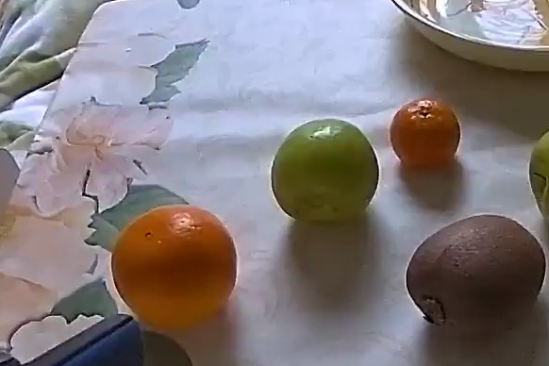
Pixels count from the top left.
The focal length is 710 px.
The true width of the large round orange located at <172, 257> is 5.6cm.
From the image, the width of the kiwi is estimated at 6.0cm.
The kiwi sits 28.0cm from the camera.
